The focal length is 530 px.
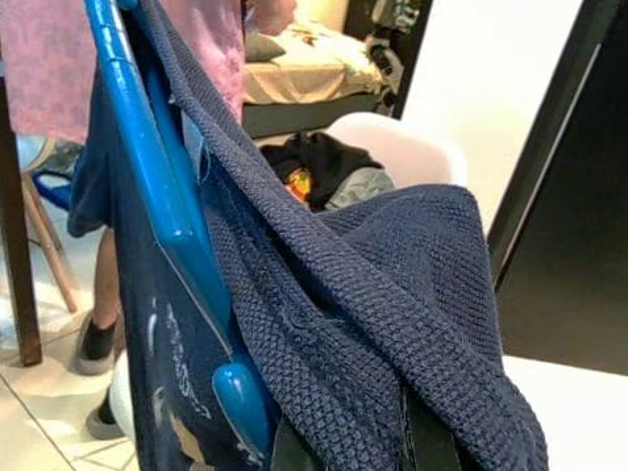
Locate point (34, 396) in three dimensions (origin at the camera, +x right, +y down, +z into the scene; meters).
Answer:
(-0.574, 0.332, 1.086)

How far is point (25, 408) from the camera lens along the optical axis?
41.66 inches

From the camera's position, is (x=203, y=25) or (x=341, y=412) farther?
(x=203, y=25)

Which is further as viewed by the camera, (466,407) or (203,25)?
(203,25)

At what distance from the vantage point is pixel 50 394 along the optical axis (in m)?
1.10

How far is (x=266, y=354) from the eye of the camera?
7.6 centimetres

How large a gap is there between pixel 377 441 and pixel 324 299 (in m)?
0.02

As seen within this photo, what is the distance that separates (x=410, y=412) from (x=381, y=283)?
1.9cm

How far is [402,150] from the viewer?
0.85 meters

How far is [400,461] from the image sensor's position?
2.59 inches

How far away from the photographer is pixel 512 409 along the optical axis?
0.07m

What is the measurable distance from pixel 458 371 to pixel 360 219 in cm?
5.5

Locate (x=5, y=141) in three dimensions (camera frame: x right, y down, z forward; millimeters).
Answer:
(-542, -166, 937)

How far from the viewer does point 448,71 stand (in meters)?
1.19

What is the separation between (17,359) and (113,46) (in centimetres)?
124.8

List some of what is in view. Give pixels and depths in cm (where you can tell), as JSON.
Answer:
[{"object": "hanger", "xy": [157, 173]}, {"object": "knit cloth", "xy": [361, 305], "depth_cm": 7.5}]

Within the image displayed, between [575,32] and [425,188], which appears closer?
[425,188]

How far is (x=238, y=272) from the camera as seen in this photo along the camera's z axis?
8.9 centimetres
